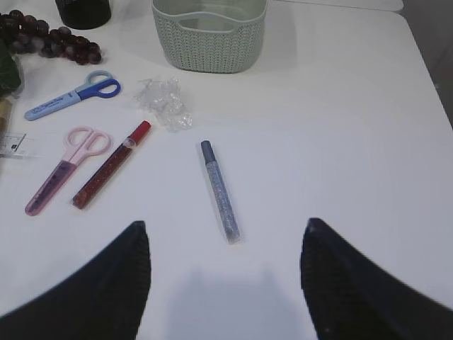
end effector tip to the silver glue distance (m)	0.255
